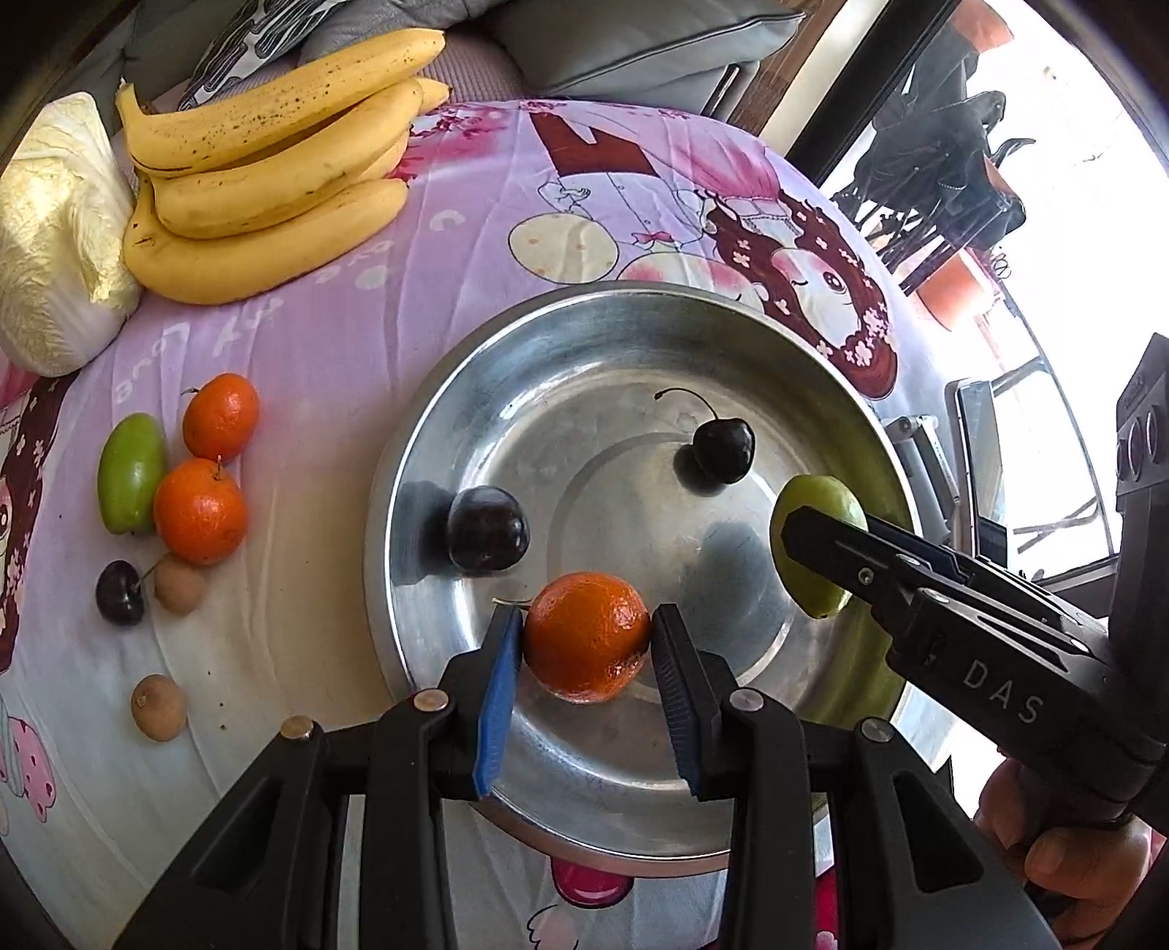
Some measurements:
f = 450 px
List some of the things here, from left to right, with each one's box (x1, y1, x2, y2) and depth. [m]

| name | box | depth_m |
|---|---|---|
| yellow banana | [358, 134, 408, 181] | 0.188 |
| round metal tray | [365, 283, 937, 876] | 0.180 |
| dark cherry | [446, 486, 530, 571] | 0.142 |
| dark cherry | [654, 387, 755, 484] | 0.175 |

